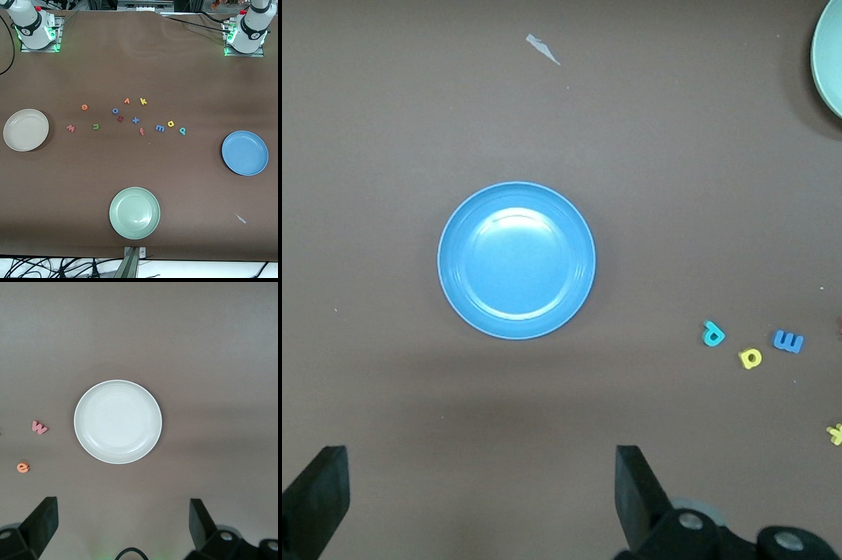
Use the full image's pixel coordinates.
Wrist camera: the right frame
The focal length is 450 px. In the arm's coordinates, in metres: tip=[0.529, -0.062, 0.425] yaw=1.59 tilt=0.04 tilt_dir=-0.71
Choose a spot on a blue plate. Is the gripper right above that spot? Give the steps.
Blue plate: at (516, 260)
Spot straight below the gripper: (512, 294)
Offset right in the picture ≈ 0.006 m
Offset up in the picture ≈ 0.044 m
Picture right, in the arm's axes = (cos(yaw), sin(yaw)) = (cos(1.59), sin(1.59)) = (-0.019, 1.000)
Picture up, in the arm's axes = (-sin(yaw), cos(yaw)) = (-1.000, -0.019)
Move = offset right · picture right + offset up · picture up = 0.006 · (-0.019, 1.000) + 0.044 · (-1.000, -0.019) = (-0.044, 0.005) m
Goal = tip + move = (0.529, -0.062) + (-0.044, 0.005) = (0.485, -0.057) m
Length of the move = √((-0.044)² + 0.005²) = 0.044 m
Lined up (within 0.02 m)? 0.044 ≥ 0.02, so no
